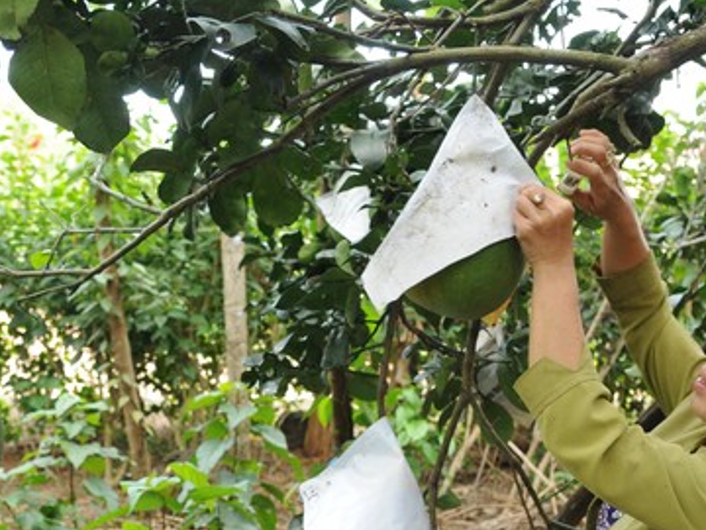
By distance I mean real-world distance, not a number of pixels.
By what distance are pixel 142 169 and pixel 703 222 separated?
1.84 meters

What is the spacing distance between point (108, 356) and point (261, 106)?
4474 millimetres

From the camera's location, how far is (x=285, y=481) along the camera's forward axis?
539cm

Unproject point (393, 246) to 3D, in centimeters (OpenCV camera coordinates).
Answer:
(4, -2, 101)

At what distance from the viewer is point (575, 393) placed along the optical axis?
3.78ft

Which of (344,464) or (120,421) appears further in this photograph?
(120,421)

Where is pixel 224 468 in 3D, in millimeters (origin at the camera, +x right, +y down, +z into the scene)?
(-352, 555, 2570)

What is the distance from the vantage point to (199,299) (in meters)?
5.71

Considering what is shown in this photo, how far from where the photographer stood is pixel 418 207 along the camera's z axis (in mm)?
1007

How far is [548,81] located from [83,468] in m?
1.61

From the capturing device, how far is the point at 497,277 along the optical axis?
1.03m

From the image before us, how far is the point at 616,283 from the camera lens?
1617 millimetres

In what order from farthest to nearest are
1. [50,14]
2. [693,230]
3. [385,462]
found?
[693,230]
[385,462]
[50,14]

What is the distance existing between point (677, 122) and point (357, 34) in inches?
172

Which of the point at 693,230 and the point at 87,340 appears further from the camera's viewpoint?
the point at 87,340

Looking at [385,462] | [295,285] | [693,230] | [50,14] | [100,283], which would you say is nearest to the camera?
[50,14]

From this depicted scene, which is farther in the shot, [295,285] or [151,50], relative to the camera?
[295,285]

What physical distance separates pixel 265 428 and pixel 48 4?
5.16ft

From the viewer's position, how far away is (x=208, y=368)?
5891mm

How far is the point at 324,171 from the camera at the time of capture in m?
1.46

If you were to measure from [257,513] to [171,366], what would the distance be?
3.31 metres

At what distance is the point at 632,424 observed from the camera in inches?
47.9

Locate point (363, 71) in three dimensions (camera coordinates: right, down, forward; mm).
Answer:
(12, -213, 1066)
